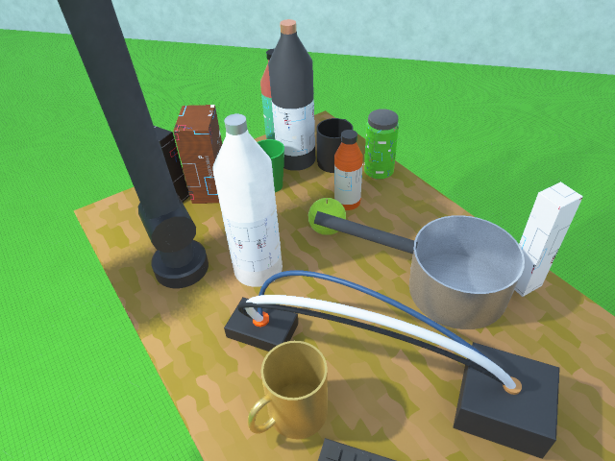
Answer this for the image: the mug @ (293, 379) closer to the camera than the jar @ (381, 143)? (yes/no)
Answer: yes
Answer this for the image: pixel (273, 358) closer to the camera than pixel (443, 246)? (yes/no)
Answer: yes
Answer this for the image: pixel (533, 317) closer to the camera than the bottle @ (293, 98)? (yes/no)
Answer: yes
